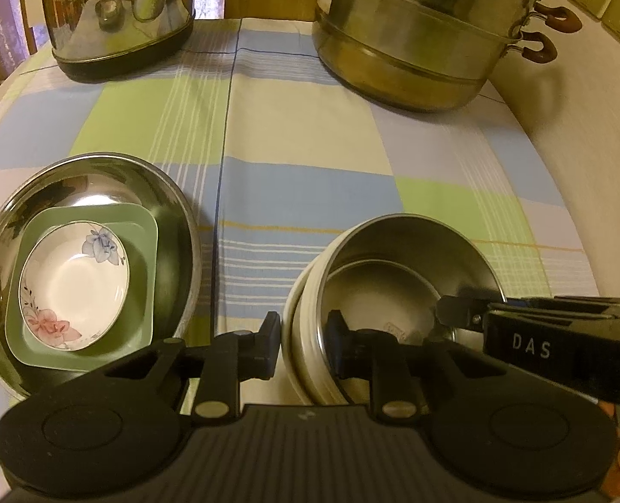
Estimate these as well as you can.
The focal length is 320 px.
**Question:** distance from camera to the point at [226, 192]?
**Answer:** Depth: 268 millimetres.

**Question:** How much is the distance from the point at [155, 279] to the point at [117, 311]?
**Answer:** My estimate is 39 millimetres.

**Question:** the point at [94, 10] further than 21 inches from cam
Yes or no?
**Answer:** no

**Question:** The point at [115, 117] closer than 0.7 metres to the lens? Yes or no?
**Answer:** yes

